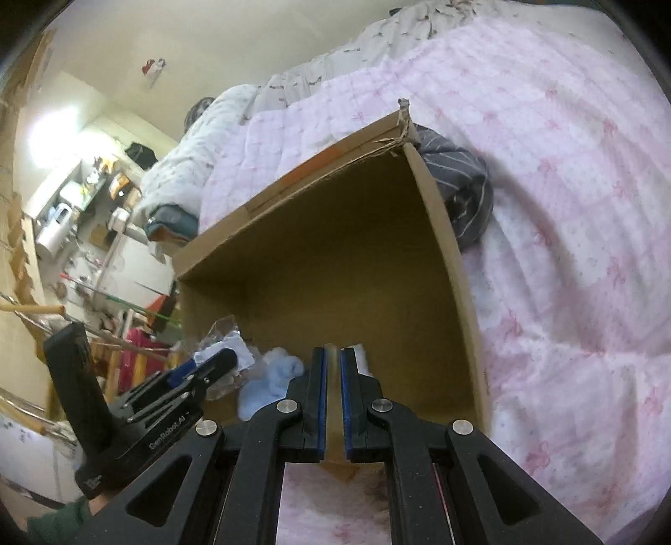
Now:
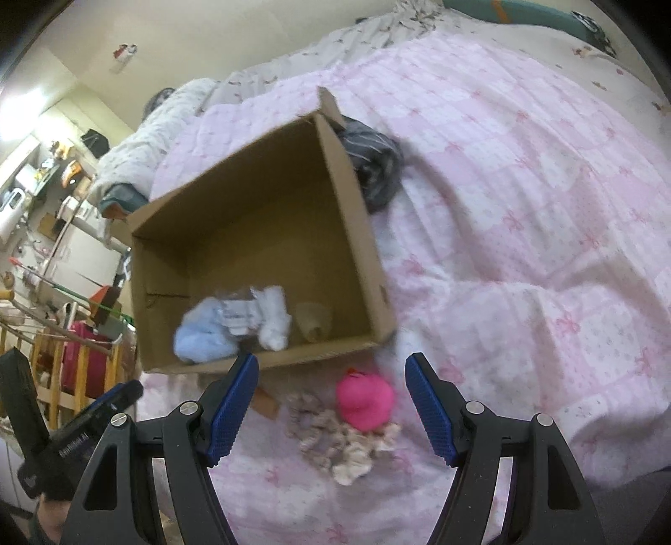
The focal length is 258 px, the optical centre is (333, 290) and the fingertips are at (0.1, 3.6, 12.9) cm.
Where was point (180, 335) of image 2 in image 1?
[244, 397]
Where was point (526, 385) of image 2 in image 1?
[603, 468]
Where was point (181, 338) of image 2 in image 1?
[245, 400]
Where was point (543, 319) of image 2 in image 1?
[635, 404]
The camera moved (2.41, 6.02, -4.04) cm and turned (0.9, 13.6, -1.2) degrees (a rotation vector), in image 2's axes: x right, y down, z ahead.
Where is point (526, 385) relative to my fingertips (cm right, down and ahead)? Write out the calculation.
Match in image 1: (603, 468)
Lens distortion: too large to triangulate
Depth ≈ 14.6 cm
Right of the camera ≈ 14.7 cm
Down from the camera ≈ 7.2 cm
From the fingertips = (right, down, depth) - fingertips = (14.7, 7.2, 14.6) - (0.1, 3.6, 12.9) = (14.6, 3.6, 1.7) cm
Between the fingers? no
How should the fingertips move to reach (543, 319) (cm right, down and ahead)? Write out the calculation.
Match in image 1: (635, 404)
Lens distortion: too large to triangulate
Depth ≈ 15.0 cm
Right of the camera ≈ 16.3 cm
Down from the camera ≈ 2.3 cm
From the fingertips = (right, down, depth) - fingertips = (16.3, 2.3, 15.0) - (0.1, 3.6, 12.9) = (16.2, -1.3, 2.1) cm
Between the fingers? no
